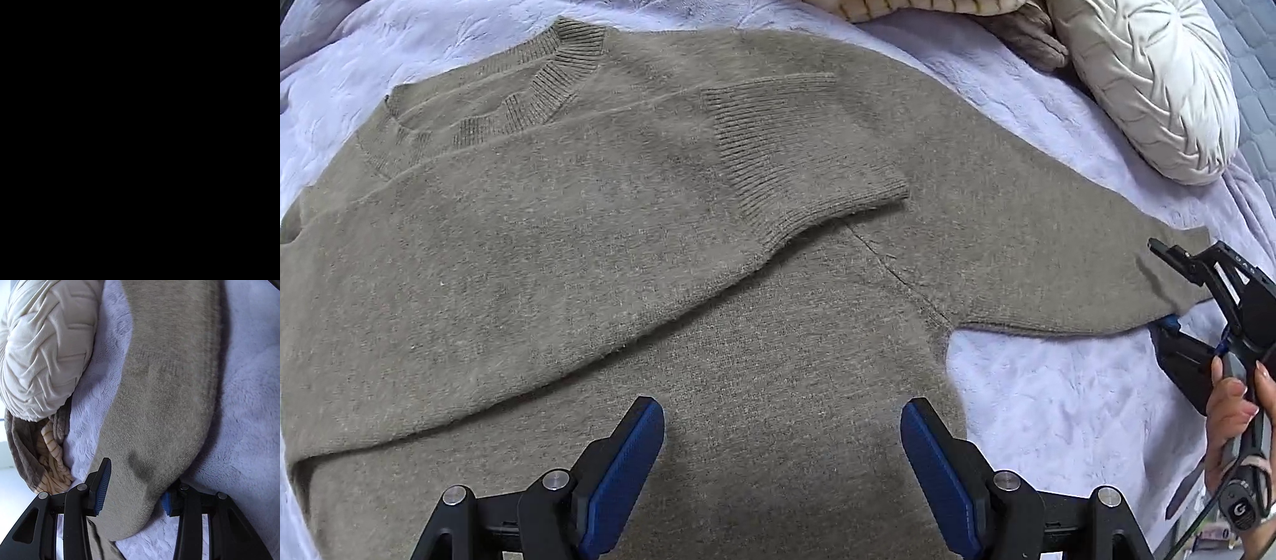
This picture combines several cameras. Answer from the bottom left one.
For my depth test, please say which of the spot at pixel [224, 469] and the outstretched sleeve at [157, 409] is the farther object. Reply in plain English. The outstretched sleeve at [157, 409] is further away.
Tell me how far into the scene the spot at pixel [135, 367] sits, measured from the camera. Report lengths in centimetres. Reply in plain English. Around 10.4 cm.
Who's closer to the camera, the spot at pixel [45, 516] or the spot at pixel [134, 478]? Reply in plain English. The spot at pixel [45, 516] is the nearer one.
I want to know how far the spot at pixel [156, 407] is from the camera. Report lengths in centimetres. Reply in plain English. Estimated at 9.3 cm.
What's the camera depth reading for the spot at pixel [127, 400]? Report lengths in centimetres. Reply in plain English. 11.5 cm or so.
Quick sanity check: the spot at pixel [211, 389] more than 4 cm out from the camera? yes
